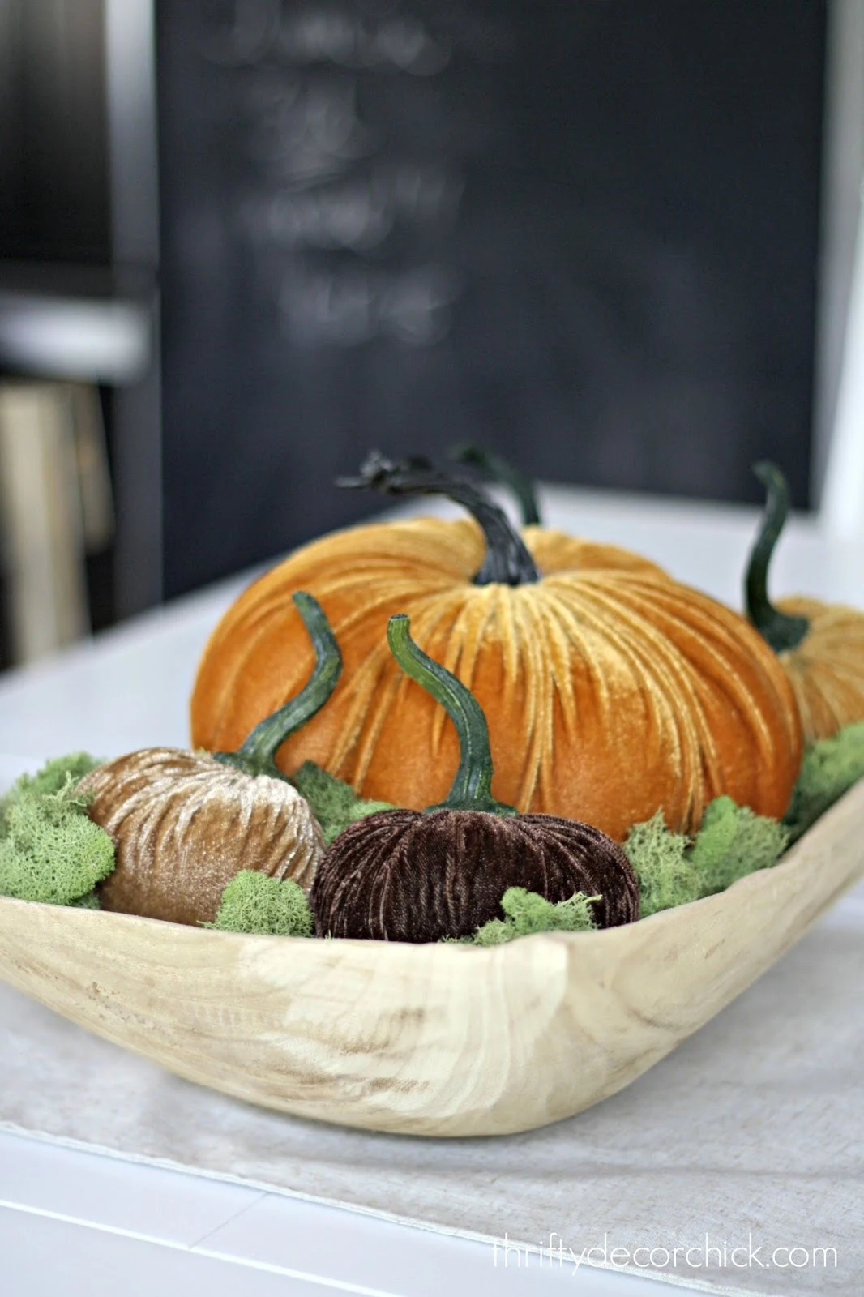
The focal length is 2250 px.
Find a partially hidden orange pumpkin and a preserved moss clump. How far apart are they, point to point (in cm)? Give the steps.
Partially hidden orange pumpkin: at (529, 659), depth ≈ 68.5 cm
Preserved moss clump: at (701, 855), depth ≈ 67.4 cm
Gap across the image ≈ 7.7 cm
Depth gap = 68.5 - 67.4 = 1.1 cm
Straight-line distance = sqrt(gap across the image^2 + depth gap^2) = sqrt(7.7^2 + 1.1^2) = 7.8 cm
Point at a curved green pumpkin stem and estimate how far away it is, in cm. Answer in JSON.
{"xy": [459, 716], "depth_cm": 63.6}
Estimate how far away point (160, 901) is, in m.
0.623
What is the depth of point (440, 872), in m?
0.598
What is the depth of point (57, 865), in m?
0.618
